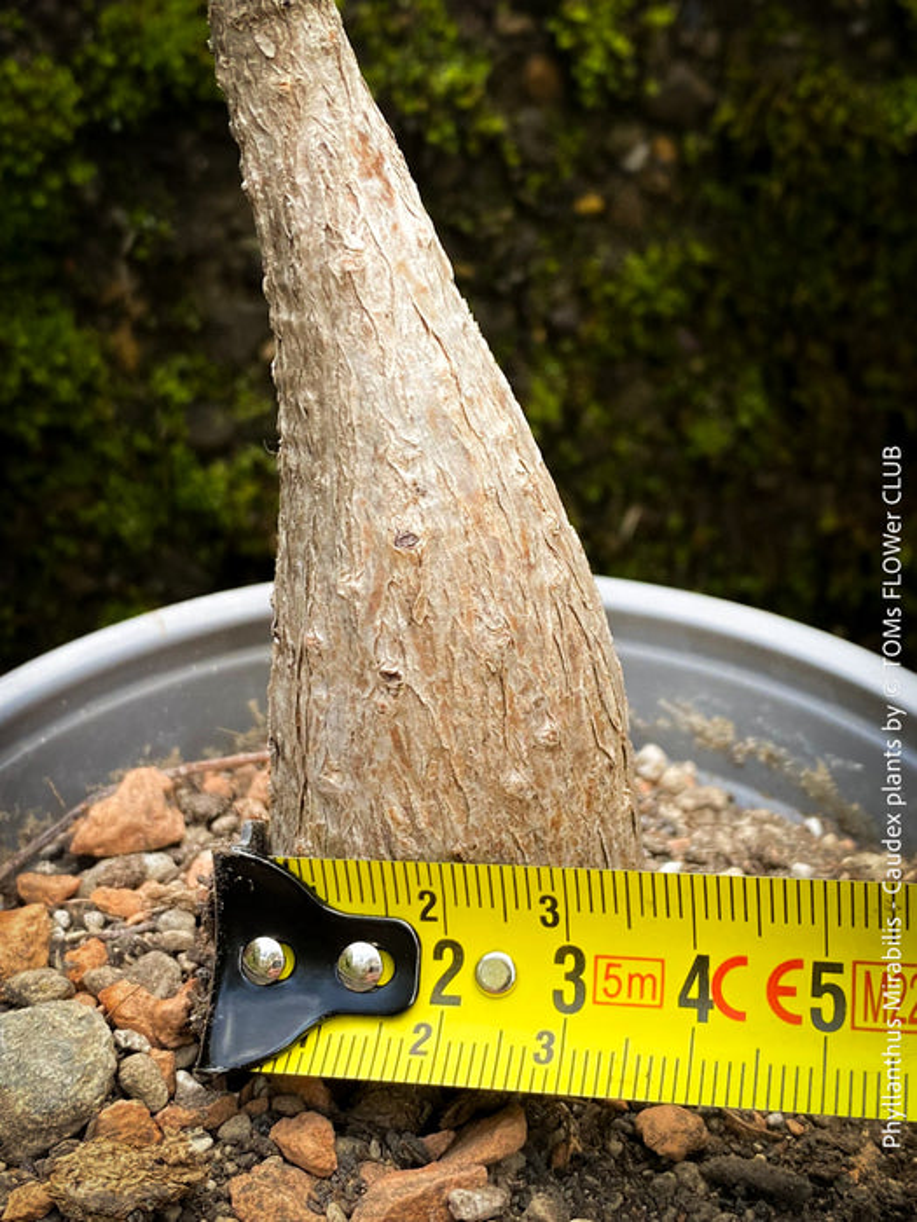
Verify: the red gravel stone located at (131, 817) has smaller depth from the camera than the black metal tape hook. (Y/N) N
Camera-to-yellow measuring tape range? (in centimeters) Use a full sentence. The photo places the yellow measuring tape at a depth of 15.2 cm.
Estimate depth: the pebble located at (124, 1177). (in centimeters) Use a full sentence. Measured from the camera, the pebble located at (124, 1177) is 14.5 cm away.
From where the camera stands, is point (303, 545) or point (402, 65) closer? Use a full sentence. In this photo, of point (303, 545) and point (402, 65), the one closer to the camera is point (303, 545).
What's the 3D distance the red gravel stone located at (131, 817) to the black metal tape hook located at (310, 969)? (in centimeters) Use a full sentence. Measured in 3D, the distance from the red gravel stone located at (131, 817) to the black metal tape hook located at (310, 969) is 3.5 cm.
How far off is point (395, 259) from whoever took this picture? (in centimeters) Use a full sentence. Point (395, 259) appears at a camera distance of 15.3 cm.
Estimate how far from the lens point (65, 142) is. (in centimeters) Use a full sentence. The distance between the lens and point (65, 142) is 23.7 cm.
